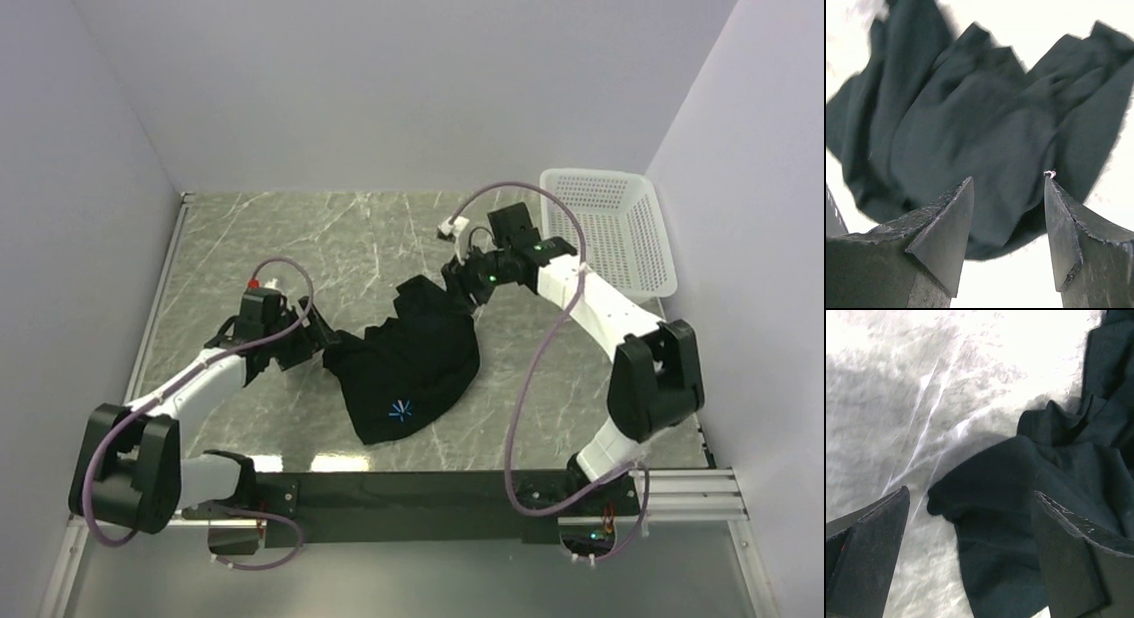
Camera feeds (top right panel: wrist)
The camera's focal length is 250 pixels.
I need to line up with the t-shirt at (x=973, y=122). How far sideways? Left: 33 mm.
